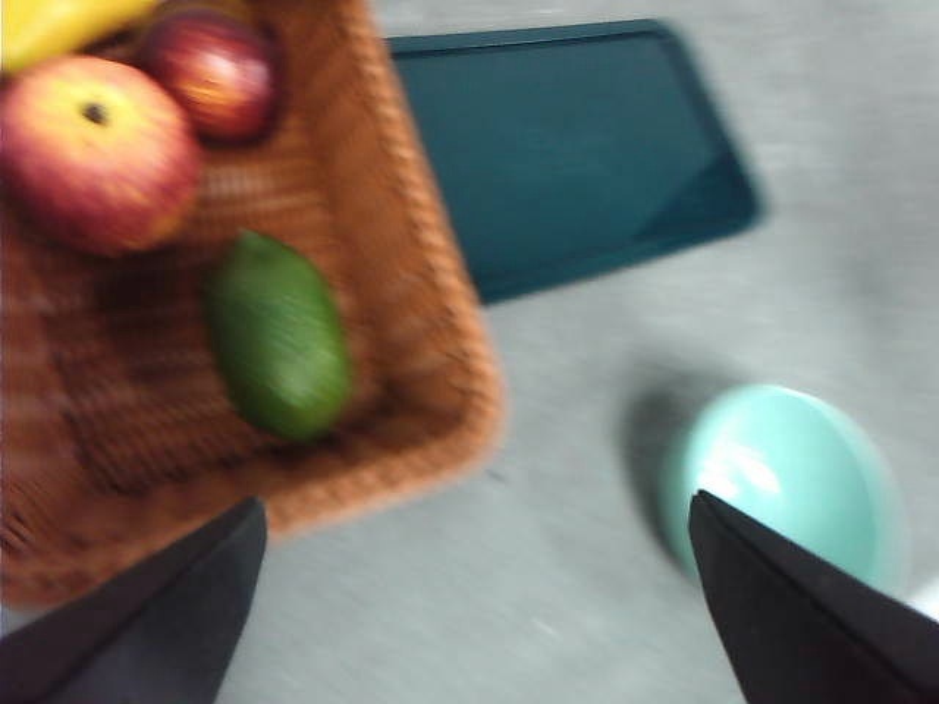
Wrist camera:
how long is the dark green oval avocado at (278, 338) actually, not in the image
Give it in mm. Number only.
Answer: 89
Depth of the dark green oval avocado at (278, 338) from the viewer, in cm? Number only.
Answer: 25.3
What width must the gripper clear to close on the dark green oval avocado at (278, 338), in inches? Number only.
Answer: 2.0
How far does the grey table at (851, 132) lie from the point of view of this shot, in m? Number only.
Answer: 0.514
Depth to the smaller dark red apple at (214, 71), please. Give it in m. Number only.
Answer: 0.274
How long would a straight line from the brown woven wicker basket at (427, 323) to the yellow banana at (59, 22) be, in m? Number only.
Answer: 0.193
